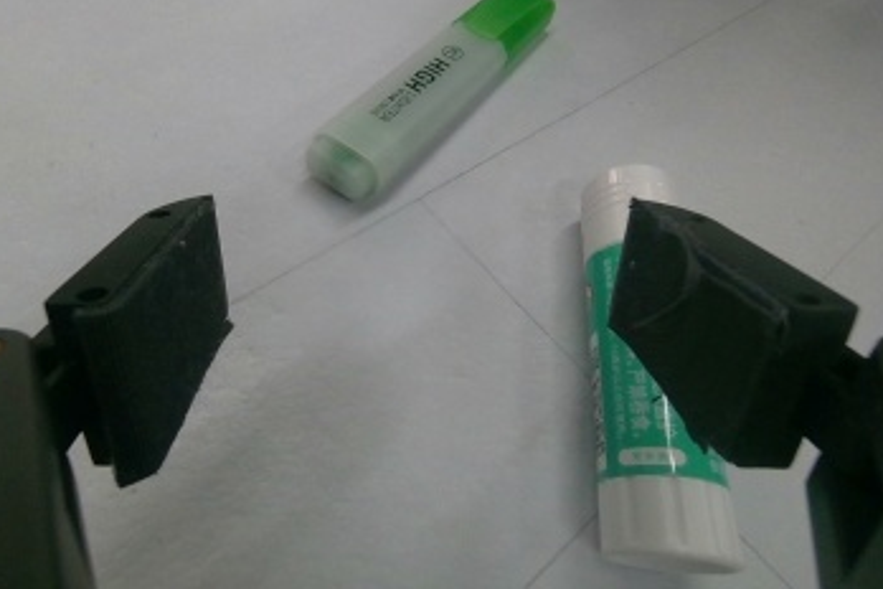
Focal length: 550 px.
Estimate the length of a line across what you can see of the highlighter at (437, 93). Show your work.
Physical size ≈ 2.5 cm
Opposite edges: (408, 58), (459, 119)
Size in the image = √((459 − 408)² + (119 − 58)²) = 80 px
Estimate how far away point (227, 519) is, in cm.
11.6
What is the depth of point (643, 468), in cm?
10.9
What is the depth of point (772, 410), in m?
0.072
